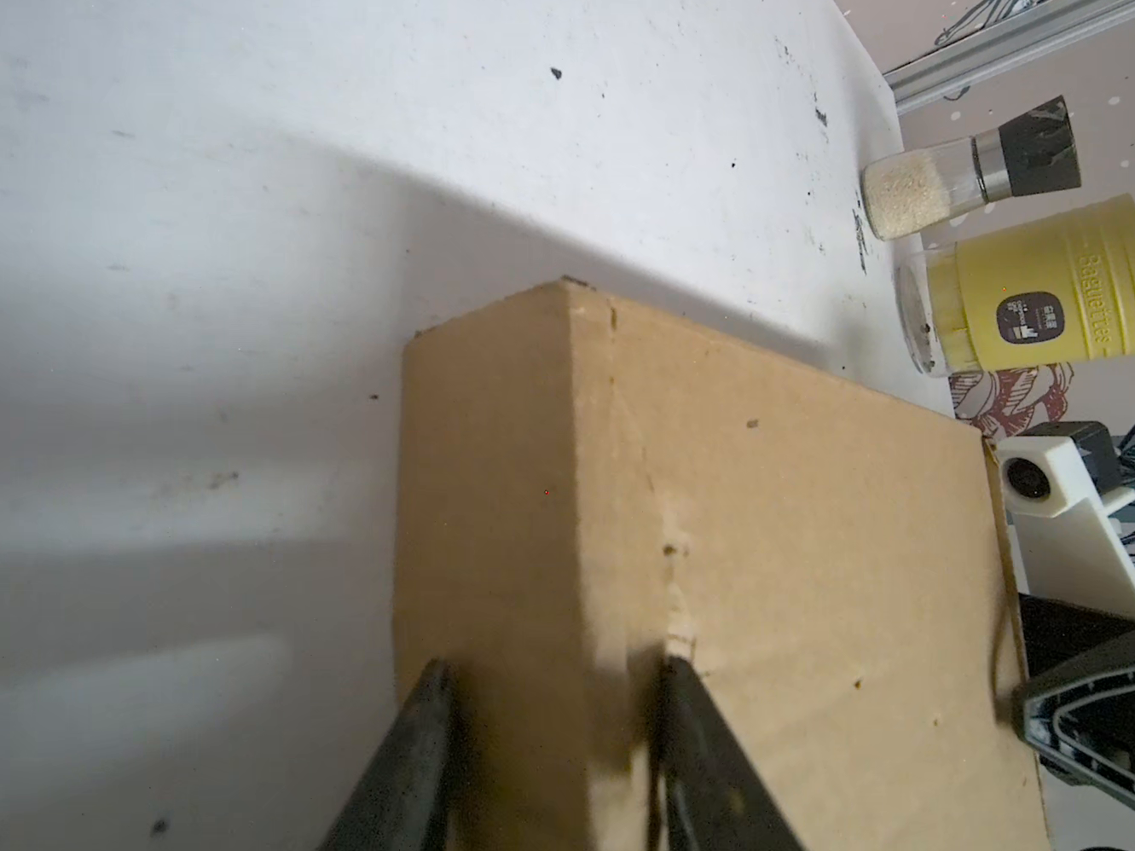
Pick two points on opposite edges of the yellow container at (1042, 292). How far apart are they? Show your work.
True size ≈ 10.4 cm
Edge pixels: (1012, 228), (1046, 363)
Size in the image = √((1046 − 1012)² + (363 − 228)²) = 139 px
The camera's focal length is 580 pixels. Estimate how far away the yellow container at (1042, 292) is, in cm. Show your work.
Depth = focal length × true size ÷ size in the image = 580 × 10.4 ÷ 139 = 43.4 cm
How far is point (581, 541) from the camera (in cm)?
8.2
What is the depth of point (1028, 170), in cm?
40.5
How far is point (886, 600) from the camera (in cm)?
16.5
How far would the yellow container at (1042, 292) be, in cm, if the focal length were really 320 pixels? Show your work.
Depth = focal length × true size ÷ size in the image = 320 × 10.4 ÷ 139 = 23.9 cm
